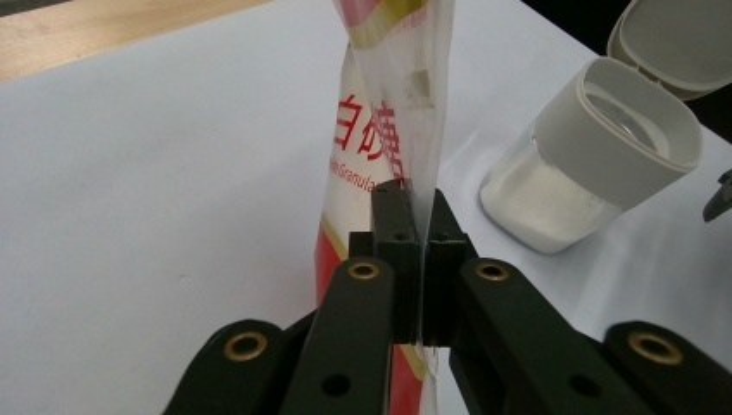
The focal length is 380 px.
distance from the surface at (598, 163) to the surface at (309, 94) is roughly 7.7 inches
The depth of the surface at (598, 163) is 7.6 inches.
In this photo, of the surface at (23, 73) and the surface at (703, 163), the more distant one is the surface at (703, 163).
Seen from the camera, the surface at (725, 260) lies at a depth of 12.6 inches.
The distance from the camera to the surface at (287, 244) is 8.4 inches.
